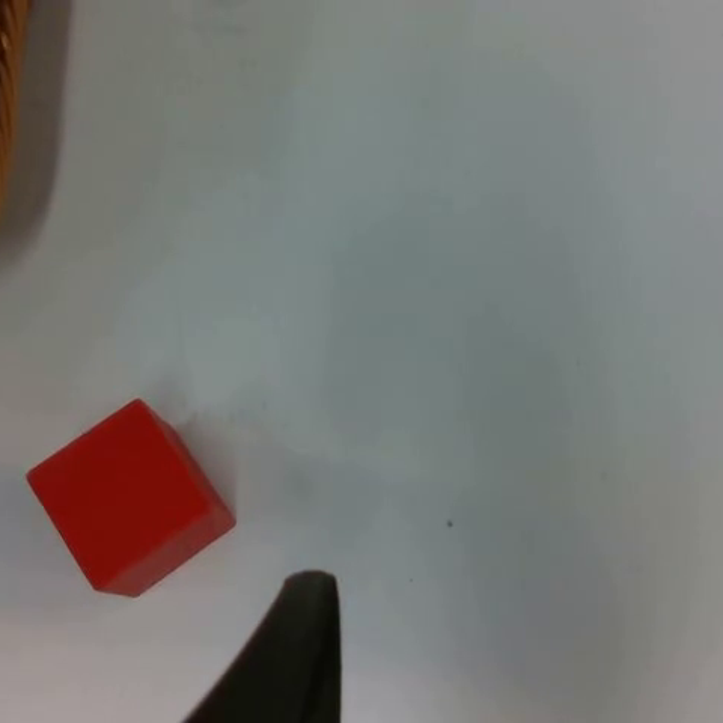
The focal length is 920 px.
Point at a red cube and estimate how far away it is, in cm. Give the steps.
Location: (130, 494)
Opposite edges: (81, 433), (177, 567)
Size in the image = sqrt((177 - 81)**2 + (567 - 433)**2) = 165 px
Actual size ~ 6.3 cm
Depth = focal length * actual size / size in the image = 920 * 6.3 / 165 = 35.1 cm
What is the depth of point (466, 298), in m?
0.393
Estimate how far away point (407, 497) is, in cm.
36.9
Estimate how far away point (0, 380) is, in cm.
38.8
